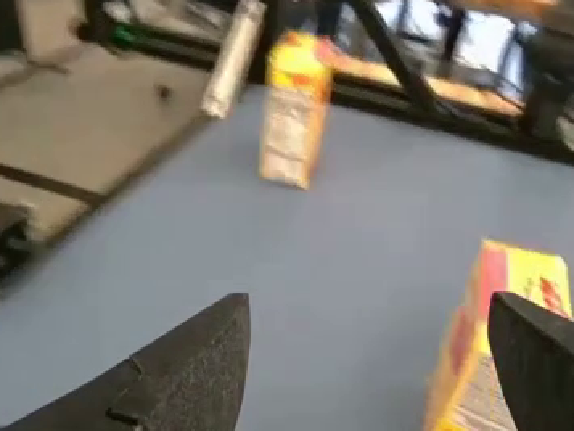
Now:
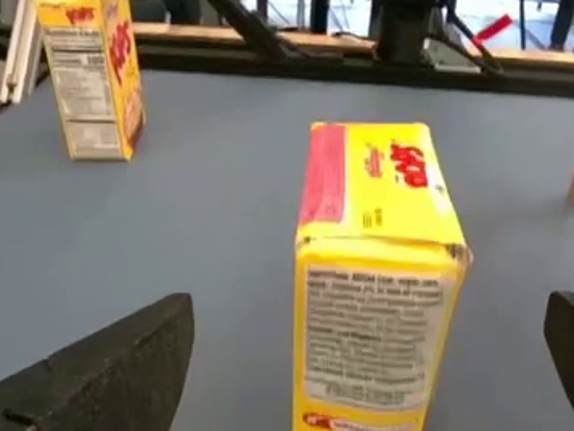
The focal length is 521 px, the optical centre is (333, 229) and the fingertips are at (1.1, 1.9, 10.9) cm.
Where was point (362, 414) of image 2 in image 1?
out of view
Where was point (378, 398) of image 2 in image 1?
out of view
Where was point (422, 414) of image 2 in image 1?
out of view
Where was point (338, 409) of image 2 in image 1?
out of view
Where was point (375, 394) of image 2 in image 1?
out of view
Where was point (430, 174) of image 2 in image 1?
[562, 303]
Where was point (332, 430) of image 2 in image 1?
out of view
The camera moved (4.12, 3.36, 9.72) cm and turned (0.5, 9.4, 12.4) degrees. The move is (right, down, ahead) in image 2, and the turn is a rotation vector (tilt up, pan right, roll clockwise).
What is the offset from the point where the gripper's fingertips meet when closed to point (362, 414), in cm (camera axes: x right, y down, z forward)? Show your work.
Same point in image 1: out of view, so can't triangulate
Depth ≈ 15.4 cm
Right of the camera = (x - centre x) · depth / focal length = (362 - 333) · 15.4 / 521 = 0.9 cm
Down from the camera = (y - centre y) · depth / focal length = (414 - 229) · 15.4 / 521 = 5.5 cm
Offset = (right, down, depth) - fingertips = (0.9, 5.5, 15.4) - (1.1, 1.9, 10.9) = (-0.2, 3.6, 4.5) cm
Is that point where the fingertips would close? no
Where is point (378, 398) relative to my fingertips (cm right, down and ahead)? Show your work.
Same point in image 1: out of view, so can't triangulate
Depth ≈ 14.8 cm
Right of the camera = (x - centre x) · depth / focal length = (378 - 333) · 14.8 / 521 = 1.3 cm
Down from the camera = (y - centre y) · depth / focal length = (398 - 229) · 14.8 / 521 = 4.8 cm
Offset = (right, down, depth) - fingertips = (1.3, 4.8, 14.8) - (1.1, 1.9, 10.9) = (0.2, 2.9, 3.9) cm
Is that point where the fingertips would close? no
